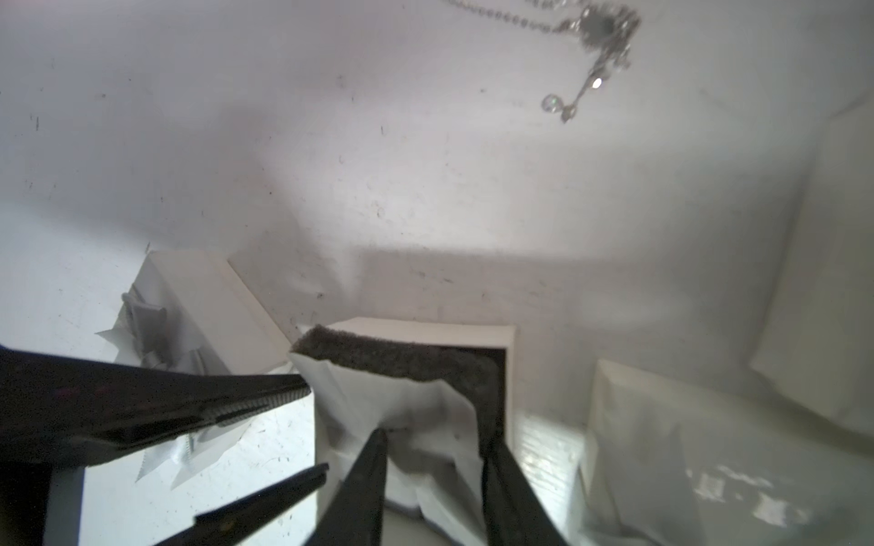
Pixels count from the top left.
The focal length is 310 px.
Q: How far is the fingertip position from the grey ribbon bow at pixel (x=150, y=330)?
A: 13.0 cm
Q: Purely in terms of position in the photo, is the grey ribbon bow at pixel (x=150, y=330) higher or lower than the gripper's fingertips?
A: higher
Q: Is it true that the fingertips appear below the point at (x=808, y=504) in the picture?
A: no
